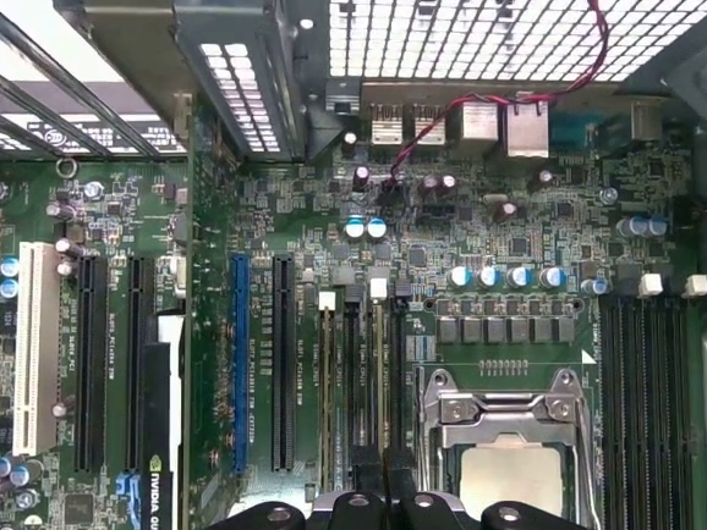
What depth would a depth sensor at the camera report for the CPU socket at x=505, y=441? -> about 20.2 cm
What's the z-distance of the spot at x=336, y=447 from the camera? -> about 20.3 cm
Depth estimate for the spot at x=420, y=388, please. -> about 20.5 cm
